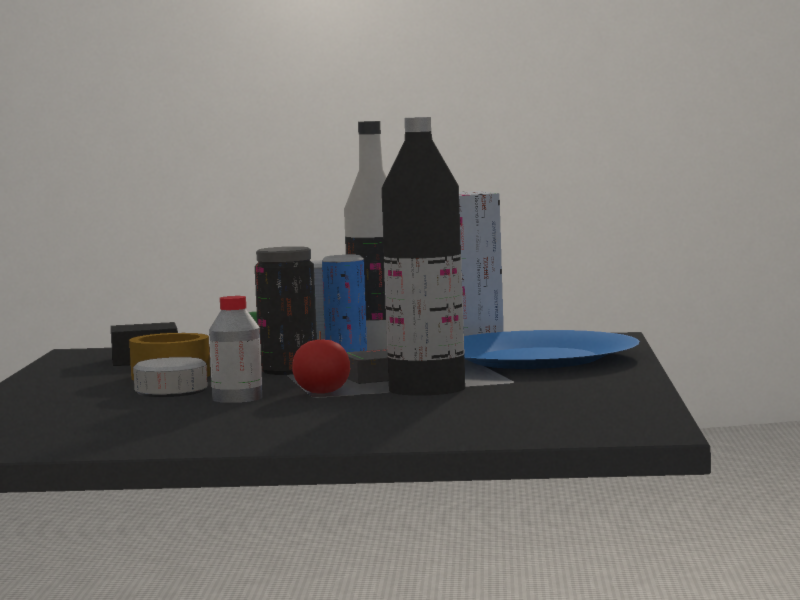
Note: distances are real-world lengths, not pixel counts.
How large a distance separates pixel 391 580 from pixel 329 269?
228.0 centimetres

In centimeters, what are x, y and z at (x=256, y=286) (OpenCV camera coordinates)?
(-17.6, -1.7, 233.6)

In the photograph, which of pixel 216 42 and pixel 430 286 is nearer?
pixel 430 286

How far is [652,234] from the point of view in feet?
20.49

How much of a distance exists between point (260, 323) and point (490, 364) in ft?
0.94

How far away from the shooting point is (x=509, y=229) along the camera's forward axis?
6140 millimetres

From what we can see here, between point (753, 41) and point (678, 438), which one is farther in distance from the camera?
point (753, 41)

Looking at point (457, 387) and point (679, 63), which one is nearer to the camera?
point (457, 387)

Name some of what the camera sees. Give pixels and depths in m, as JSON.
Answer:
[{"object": "plate", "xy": [542, 348], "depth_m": 2.448}, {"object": "bottle", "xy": [235, 353], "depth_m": 2.137}]

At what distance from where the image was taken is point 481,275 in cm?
249.8

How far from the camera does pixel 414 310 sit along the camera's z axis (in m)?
2.13

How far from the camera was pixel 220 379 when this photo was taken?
2.15 metres

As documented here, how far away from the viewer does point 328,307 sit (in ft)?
7.89

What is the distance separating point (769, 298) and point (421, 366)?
4.39 m

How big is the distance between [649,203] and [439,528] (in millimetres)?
1645

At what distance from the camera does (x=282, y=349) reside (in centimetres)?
232.1

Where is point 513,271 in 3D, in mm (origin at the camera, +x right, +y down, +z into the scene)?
(367, -92, 6157)

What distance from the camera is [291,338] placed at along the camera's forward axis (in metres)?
2.32
